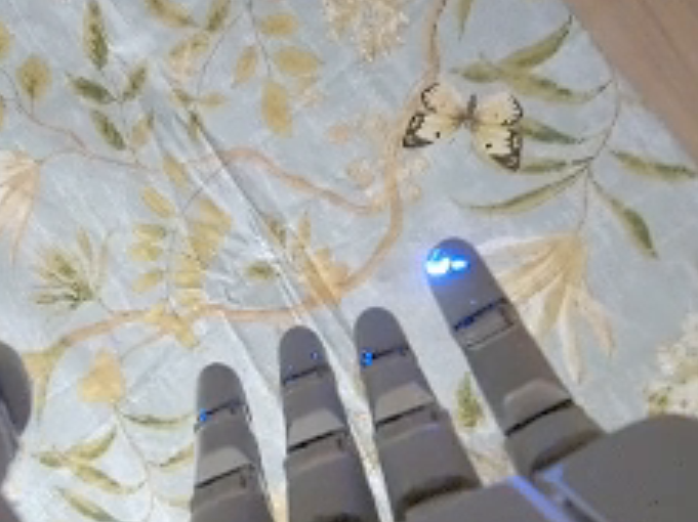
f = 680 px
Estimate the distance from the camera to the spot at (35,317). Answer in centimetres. 54.1 cm
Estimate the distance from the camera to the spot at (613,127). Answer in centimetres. 51.4 cm
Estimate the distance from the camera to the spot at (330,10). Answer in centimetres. 54.1 cm
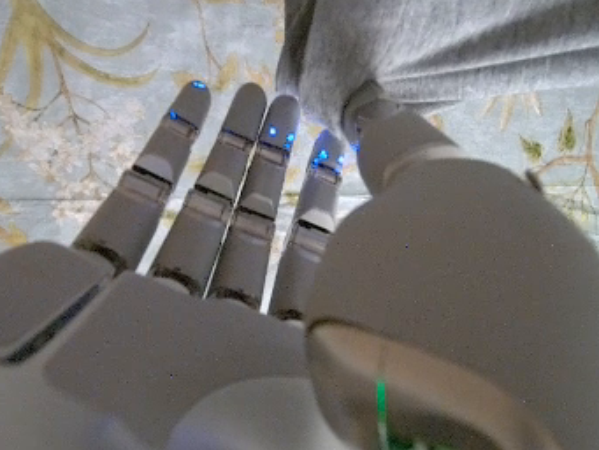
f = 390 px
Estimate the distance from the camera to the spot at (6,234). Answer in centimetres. 31.4 cm
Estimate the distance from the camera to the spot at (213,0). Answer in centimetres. 32.4 cm
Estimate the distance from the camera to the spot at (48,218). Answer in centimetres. 32.1 cm
